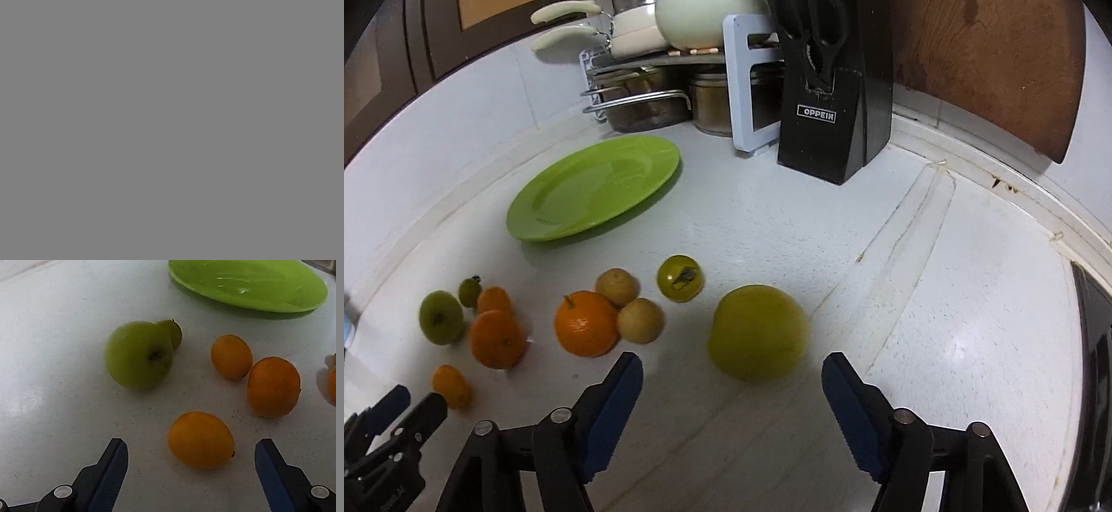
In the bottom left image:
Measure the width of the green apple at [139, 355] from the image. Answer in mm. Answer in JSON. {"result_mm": 48}
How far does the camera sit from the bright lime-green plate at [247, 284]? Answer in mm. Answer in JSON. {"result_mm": 312}
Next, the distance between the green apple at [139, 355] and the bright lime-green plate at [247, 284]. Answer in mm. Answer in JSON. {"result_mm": 216}
